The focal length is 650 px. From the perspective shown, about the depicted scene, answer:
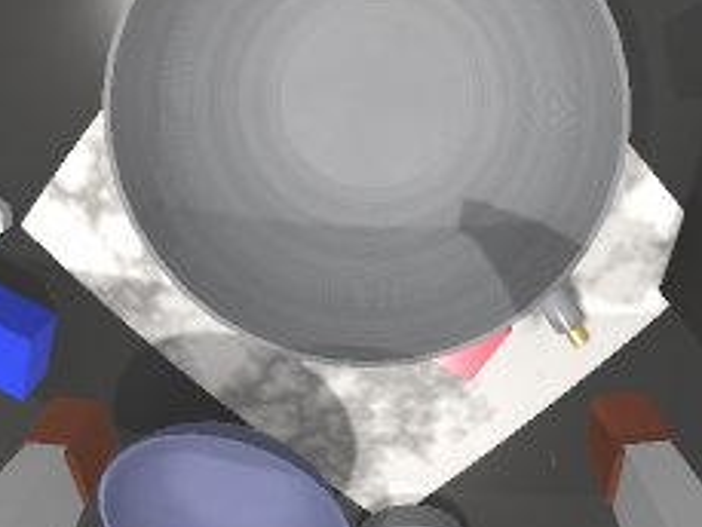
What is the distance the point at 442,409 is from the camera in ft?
1.127

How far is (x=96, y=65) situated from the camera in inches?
11.26

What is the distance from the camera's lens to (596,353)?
0.324 metres

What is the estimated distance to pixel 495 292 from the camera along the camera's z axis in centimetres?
26.2

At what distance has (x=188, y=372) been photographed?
347mm

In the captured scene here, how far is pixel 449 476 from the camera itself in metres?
0.362

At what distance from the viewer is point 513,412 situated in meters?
0.342

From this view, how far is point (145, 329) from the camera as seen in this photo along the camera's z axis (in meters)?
0.338

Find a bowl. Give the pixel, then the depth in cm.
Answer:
[366,108], 28.1 cm

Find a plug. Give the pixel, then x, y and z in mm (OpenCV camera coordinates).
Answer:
[565, 317], at (102, 26, 299)

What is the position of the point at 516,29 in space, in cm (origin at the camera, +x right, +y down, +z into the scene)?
(6.6, -9.5, 24.7)
